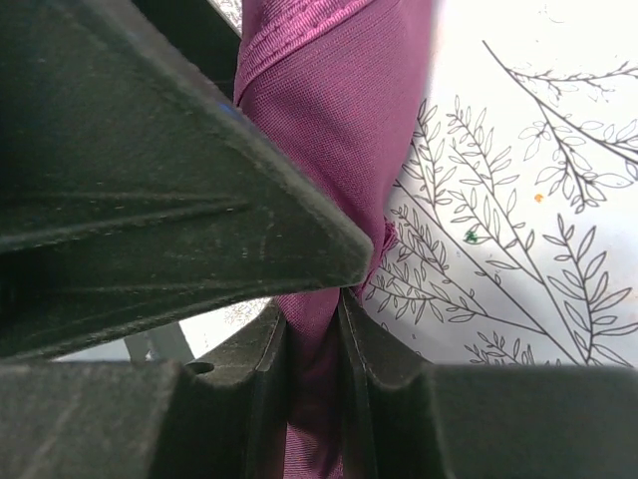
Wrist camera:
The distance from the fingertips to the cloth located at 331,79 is 82 millimetres.
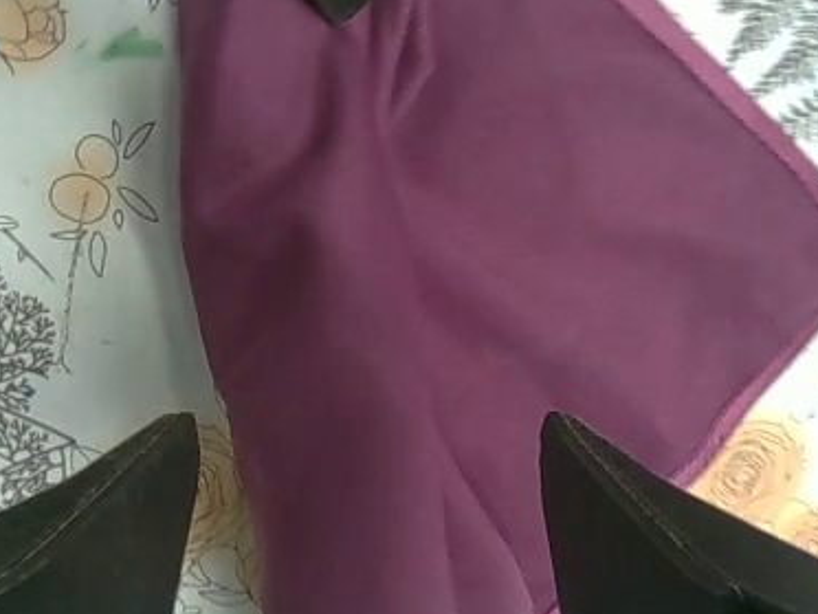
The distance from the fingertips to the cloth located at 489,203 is 89 millimetres.
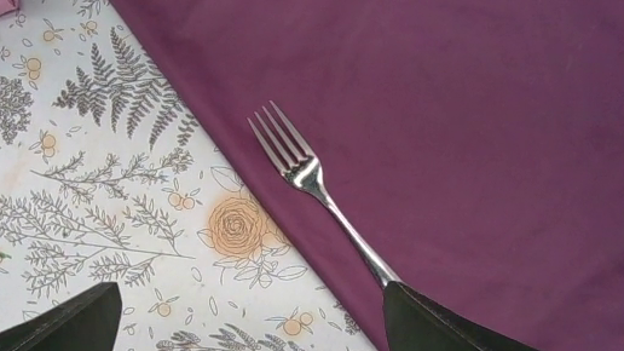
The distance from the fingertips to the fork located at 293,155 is 187 millimetres.
